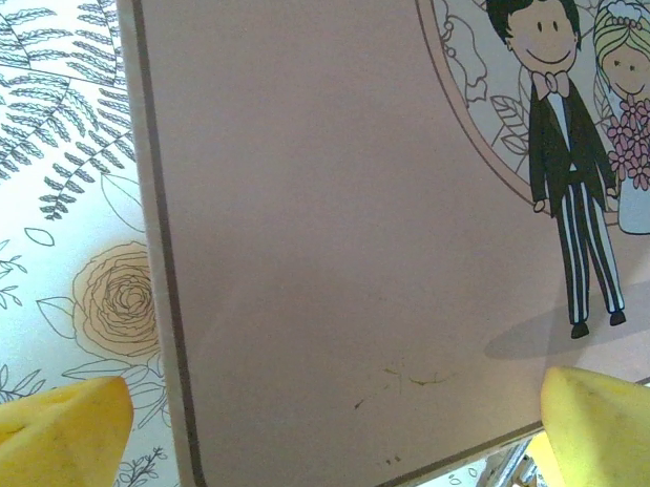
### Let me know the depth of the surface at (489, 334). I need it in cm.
10.0 centimeters from the camera.

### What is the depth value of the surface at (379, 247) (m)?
The surface at (379, 247) sits about 0.092 meters away.

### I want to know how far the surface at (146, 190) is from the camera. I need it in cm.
Roughly 7.8 centimeters from the viewpoint.

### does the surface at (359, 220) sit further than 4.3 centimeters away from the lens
Yes.

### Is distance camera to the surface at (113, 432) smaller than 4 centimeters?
No.

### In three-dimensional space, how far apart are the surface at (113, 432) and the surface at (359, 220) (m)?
0.072 meters

